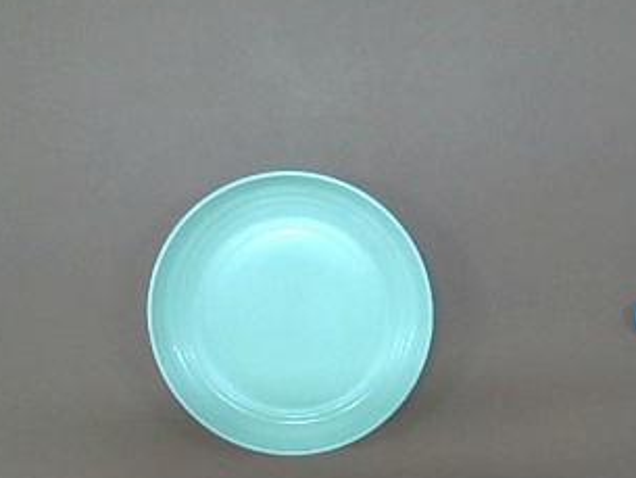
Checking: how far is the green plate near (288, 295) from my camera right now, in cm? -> The green plate near (288, 295) sits about 57.7 cm away.
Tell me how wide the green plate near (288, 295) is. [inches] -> Close to 7.7 in.
